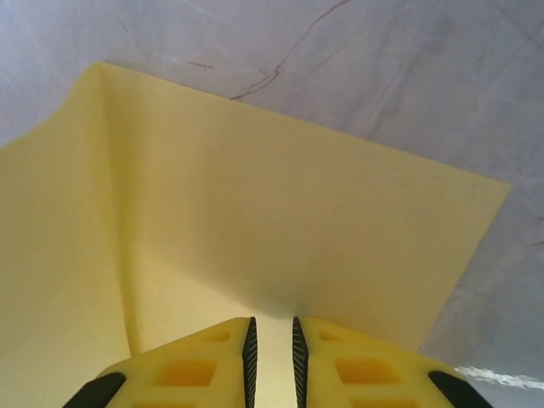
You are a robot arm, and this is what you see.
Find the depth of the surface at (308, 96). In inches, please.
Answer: 2.7 in
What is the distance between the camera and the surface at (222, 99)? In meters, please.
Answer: 0.078 m
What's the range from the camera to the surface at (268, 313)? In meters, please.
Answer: 0.100 m
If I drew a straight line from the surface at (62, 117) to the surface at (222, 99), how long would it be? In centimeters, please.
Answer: 5.8 cm
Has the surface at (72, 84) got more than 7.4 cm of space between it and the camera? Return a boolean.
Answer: true
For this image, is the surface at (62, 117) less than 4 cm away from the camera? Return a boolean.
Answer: false
